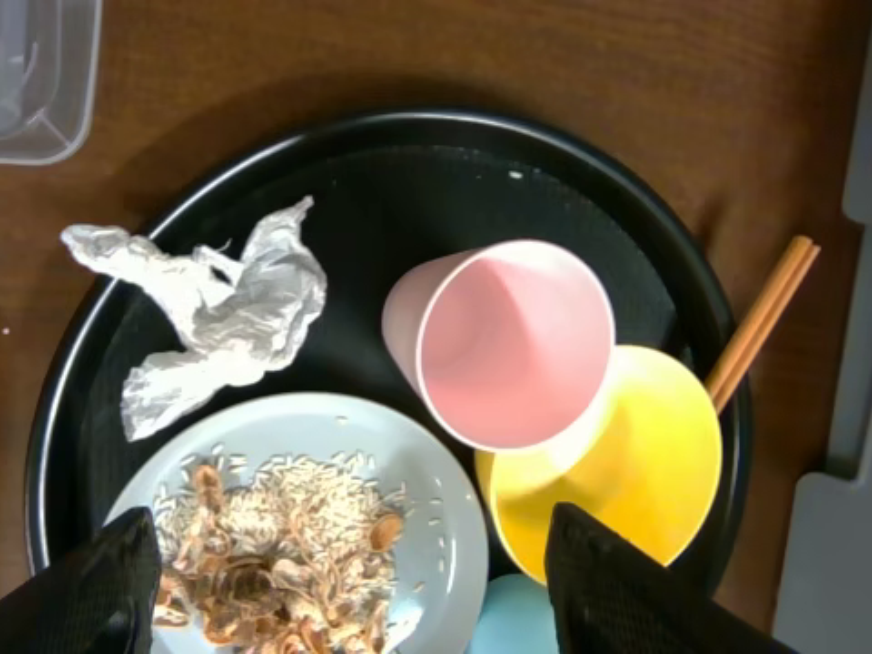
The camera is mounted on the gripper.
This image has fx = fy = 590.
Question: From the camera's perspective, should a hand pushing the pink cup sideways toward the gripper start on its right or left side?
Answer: right

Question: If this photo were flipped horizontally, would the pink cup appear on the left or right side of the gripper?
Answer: left

